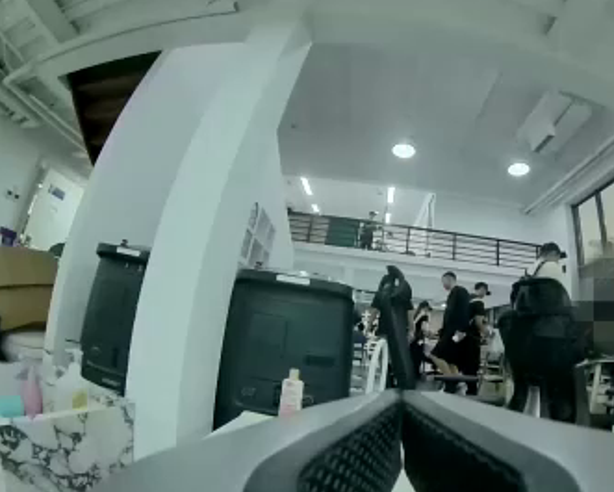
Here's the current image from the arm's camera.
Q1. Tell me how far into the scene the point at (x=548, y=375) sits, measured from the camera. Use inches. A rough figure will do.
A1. 34 inches

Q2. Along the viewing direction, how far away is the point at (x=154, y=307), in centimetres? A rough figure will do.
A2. 91 centimetres

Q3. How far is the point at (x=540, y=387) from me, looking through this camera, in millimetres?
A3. 879 millimetres

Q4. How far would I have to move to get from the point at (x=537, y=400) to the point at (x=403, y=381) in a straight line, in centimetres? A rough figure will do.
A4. 67 centimetres

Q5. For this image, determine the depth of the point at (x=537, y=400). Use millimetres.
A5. 878 millimetres

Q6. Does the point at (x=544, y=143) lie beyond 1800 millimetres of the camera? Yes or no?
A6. yes

